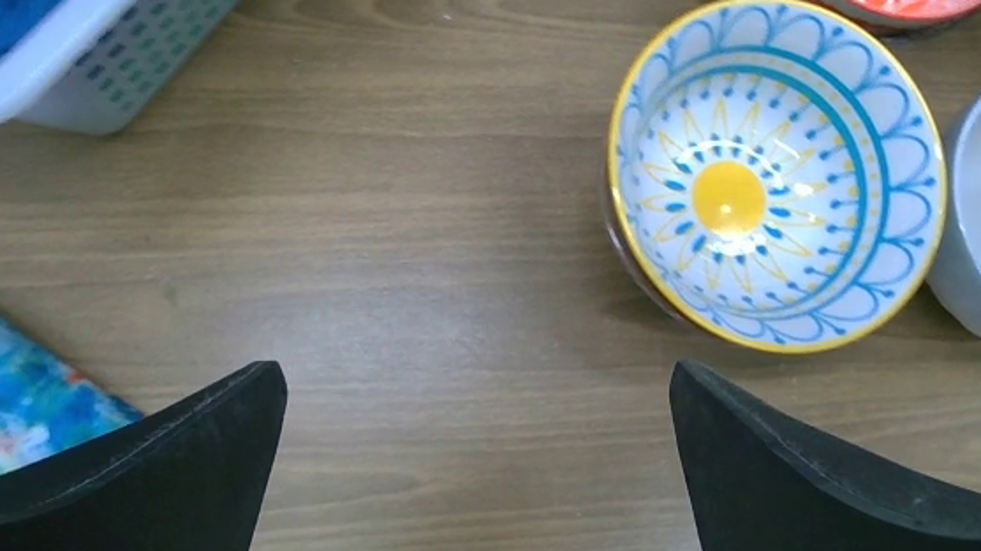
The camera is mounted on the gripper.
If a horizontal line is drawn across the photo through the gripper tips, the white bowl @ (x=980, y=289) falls above it.
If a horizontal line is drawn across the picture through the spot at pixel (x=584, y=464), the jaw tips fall above it.
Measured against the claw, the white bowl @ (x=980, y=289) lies right.
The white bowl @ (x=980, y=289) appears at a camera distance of 0.242 m.
